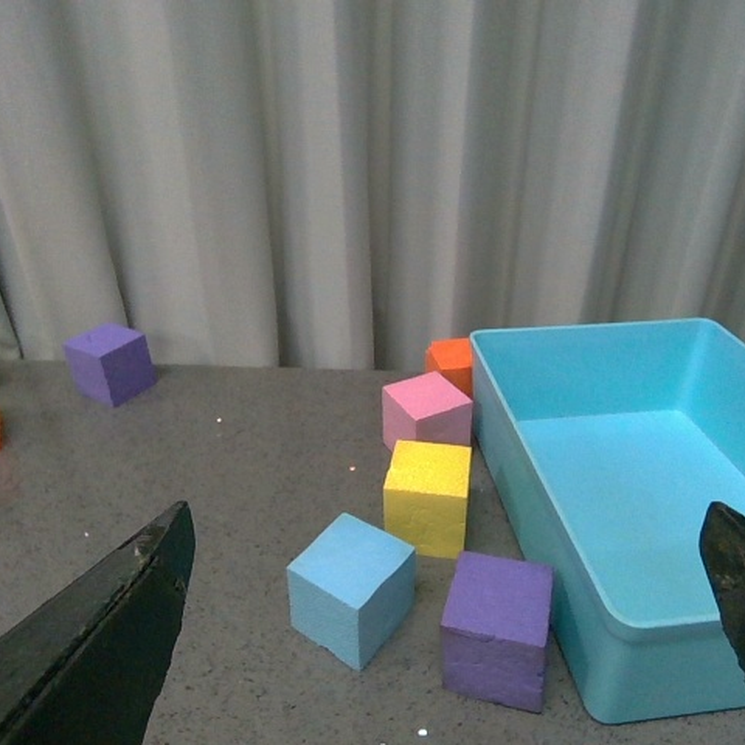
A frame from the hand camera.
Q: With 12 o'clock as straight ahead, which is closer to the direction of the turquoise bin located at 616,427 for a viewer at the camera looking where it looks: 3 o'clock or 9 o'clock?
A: 3 o'clock
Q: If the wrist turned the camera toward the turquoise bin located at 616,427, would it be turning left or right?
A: right
